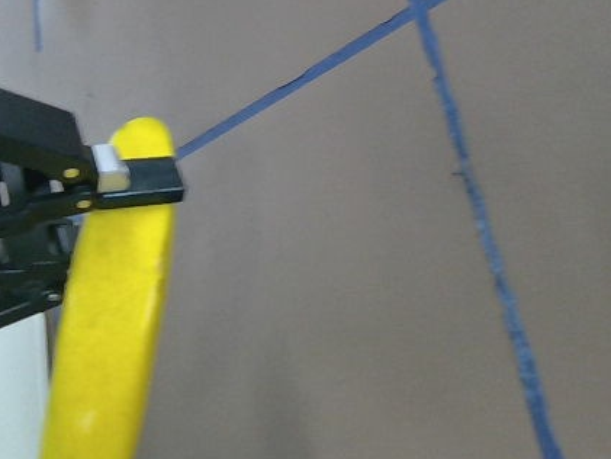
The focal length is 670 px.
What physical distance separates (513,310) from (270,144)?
7.97 inches

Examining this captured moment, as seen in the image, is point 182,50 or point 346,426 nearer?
point 346,426

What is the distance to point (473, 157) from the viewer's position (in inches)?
14.95

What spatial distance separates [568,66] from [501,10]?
0.172 feet

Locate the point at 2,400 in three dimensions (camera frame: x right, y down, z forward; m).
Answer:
(-0.294, 0.166, 0.634)

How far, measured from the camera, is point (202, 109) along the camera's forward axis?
52.0 centimetres

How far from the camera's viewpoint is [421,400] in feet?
1.244

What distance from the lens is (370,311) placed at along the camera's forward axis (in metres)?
0.406

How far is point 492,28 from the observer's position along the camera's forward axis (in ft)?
1.258

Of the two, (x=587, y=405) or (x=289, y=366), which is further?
(x=289, y=366)

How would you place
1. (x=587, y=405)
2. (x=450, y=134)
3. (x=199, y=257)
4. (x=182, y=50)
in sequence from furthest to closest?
1. (x=182, y=50)
2. (x=199, y=257)
3. (x=450, y=134)
4. (x=587, y=405)

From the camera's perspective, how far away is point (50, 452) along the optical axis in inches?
11.87

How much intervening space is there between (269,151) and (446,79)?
13.5 cm

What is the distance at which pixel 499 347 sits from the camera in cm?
35.7

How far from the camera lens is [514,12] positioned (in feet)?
1.237

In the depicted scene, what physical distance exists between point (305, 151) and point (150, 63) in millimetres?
199

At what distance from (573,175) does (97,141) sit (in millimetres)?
413

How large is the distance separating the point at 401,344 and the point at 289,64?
20.9 centimetres

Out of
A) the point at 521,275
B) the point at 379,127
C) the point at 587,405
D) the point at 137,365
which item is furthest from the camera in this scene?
the point at 379,127

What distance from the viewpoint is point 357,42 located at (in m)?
0.438

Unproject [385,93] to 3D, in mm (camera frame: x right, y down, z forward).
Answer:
(49, -84, 420)

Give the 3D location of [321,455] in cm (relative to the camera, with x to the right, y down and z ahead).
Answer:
(0.9, 13.7, 41.3)

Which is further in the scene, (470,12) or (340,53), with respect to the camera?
(340,53)
